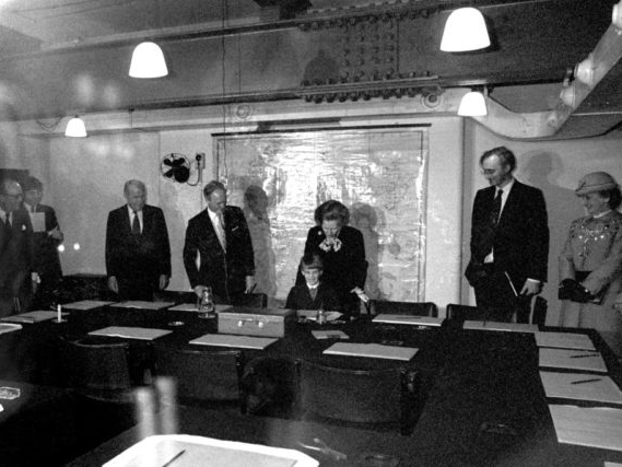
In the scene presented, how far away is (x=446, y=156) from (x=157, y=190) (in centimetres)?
301

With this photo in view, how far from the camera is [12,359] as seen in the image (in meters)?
2.59

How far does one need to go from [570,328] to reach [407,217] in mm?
2171

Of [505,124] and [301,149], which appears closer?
[505,124]

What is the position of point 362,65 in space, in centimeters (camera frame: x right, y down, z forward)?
(30, -99, 332)

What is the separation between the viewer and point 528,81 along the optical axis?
11.0ft

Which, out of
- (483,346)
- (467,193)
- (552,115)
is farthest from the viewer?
(467,193)

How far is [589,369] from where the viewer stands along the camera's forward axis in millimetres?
2044

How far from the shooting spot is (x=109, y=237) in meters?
4.74

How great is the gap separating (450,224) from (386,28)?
79.6 inches

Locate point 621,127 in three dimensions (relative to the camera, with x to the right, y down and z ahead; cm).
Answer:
(231, -79, 415)

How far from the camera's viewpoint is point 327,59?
342 cm

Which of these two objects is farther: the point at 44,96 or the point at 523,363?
the point at 44,96

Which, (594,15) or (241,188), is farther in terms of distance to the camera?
(241,188)

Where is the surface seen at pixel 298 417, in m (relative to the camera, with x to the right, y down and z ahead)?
(-0.05, 0.75, 2.30)

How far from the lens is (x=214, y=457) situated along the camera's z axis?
3.99 feet

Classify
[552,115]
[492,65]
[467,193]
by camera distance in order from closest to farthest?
1. [492,65]
2. [552,115]
3. [467,193]

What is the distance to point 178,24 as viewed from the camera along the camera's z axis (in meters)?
5.08

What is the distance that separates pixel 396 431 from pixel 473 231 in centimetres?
242

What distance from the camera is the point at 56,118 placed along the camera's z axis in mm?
6004

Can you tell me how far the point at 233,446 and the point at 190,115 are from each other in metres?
4.56

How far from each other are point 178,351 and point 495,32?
7.61ft

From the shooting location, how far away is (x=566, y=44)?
297cm
